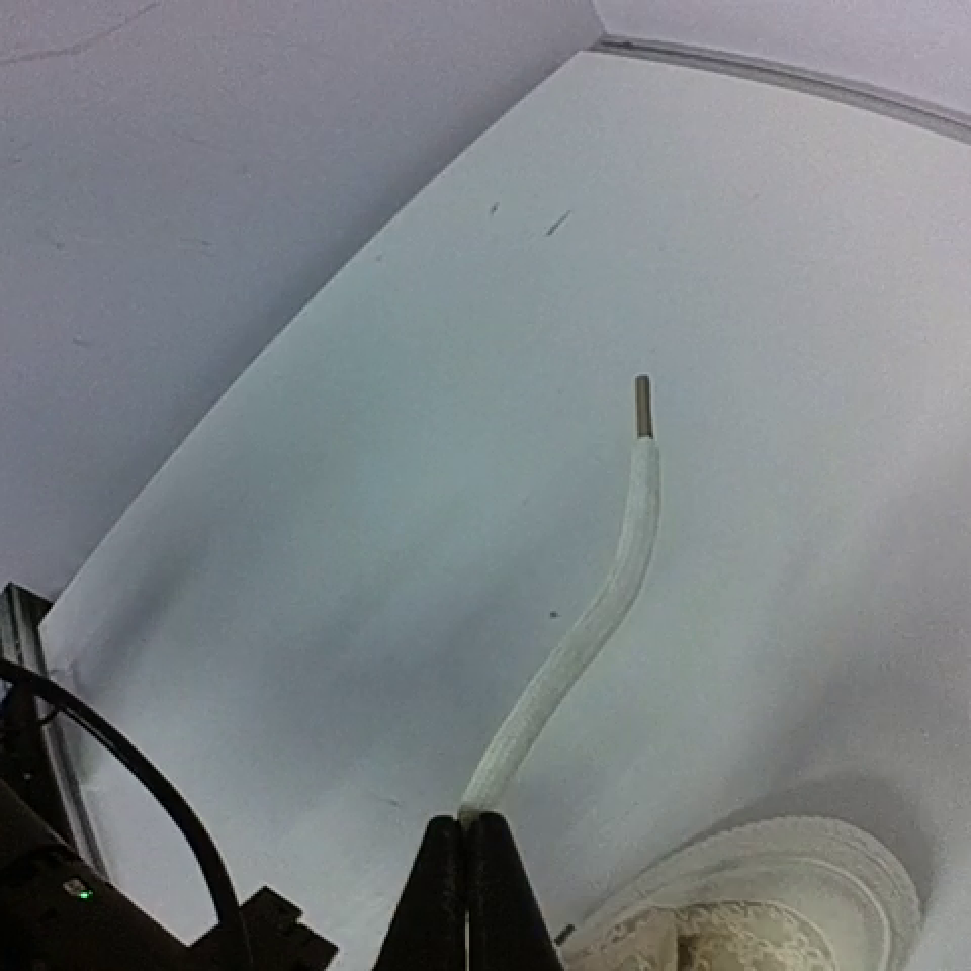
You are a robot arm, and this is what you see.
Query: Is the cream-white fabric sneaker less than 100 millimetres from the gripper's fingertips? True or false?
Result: False
